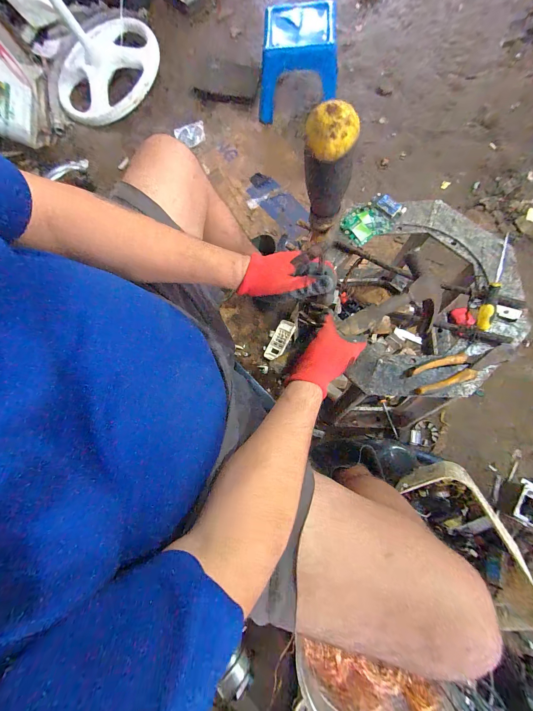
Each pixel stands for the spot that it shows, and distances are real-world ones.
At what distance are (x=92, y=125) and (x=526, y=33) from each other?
1811 mm

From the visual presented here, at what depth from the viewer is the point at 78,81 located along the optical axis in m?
1.056

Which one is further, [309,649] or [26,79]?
[26,79]

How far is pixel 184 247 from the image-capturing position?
1.103 ft

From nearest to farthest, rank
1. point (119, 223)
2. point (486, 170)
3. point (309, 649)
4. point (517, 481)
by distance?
1. point (119, 223)
2. point (309, 649)
3. point (517, 481)
4. point (486, 170)

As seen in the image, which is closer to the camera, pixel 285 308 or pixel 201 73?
pixel 285 308

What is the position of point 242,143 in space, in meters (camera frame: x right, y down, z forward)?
(-0.093, -0.813, 1.019)

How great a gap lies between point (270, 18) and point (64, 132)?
35.75 inches

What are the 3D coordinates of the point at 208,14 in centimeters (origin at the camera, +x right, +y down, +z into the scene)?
(-25.2, -146.8, 114.5)

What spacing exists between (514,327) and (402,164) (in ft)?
2.791

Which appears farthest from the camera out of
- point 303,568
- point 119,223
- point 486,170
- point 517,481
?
point 486,170

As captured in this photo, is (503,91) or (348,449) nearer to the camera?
(348,449)

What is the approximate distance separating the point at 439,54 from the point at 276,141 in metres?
0.819

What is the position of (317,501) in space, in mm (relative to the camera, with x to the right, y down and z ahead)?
(65, 184, 335)

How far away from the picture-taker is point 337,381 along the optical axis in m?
0.806

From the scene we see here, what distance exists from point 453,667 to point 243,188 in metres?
1.200

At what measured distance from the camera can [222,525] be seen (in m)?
0.247

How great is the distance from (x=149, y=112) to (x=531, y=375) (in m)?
1.663

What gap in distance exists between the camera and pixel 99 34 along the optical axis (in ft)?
3.468

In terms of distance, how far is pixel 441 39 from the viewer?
1.115m

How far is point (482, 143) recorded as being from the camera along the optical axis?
1.012 metres

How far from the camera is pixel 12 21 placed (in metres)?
1.037

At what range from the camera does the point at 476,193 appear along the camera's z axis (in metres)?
0.979
